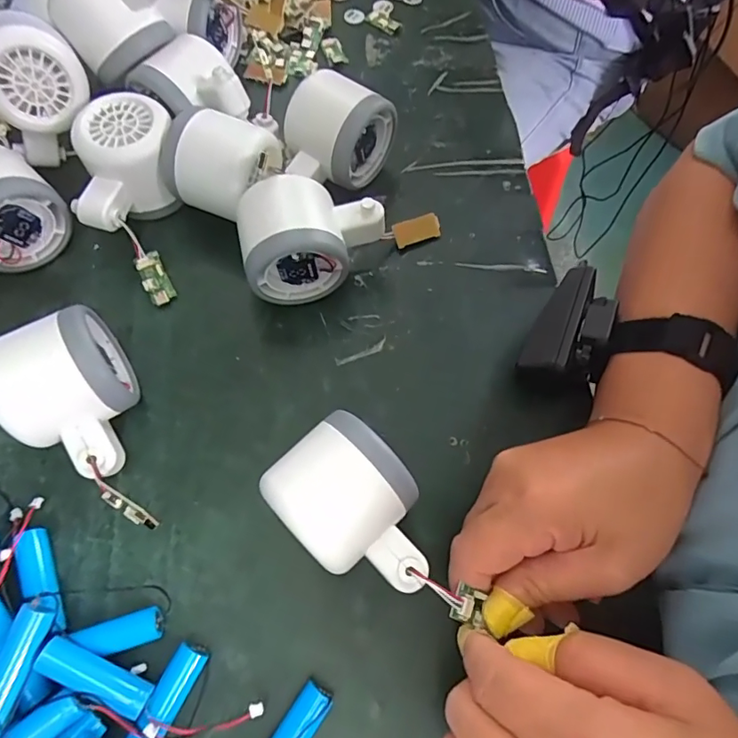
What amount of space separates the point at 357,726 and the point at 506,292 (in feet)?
0.824

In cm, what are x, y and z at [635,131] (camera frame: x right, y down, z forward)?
(49.7, -44.4, 93.3)

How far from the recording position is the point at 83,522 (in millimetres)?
260

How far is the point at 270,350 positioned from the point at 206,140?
0.427 ft

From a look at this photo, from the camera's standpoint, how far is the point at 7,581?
9.18 inches

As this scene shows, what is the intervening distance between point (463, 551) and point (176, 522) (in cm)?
14.8

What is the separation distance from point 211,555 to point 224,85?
0.887 feet

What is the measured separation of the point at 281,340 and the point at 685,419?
21.5 centimetres

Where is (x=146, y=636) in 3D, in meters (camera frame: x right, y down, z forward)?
(-0.103, 0.124, 0.232)

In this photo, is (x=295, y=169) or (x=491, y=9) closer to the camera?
(x=295, y=169)

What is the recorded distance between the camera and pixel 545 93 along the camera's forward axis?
0.623 m

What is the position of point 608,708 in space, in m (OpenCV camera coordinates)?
(0.076, 0.108, 0.159)

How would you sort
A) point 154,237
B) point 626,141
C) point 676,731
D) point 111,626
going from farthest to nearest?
point 626,141 → point 154,237 → point 111,626 → point 676,731

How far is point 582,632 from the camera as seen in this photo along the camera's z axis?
19.4 centimetres

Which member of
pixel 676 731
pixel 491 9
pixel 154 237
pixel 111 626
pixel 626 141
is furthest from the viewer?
pixel 626 141

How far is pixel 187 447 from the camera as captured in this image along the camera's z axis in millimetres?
276

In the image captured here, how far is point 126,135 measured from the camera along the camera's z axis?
0.966 feet

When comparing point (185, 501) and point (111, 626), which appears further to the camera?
point (185, 501)

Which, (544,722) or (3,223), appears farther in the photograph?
(3,223)

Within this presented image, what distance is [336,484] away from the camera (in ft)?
0.714

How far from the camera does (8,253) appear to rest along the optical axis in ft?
0.984

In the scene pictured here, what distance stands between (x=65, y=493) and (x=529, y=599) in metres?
0.238

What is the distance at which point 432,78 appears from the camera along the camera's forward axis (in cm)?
39.2
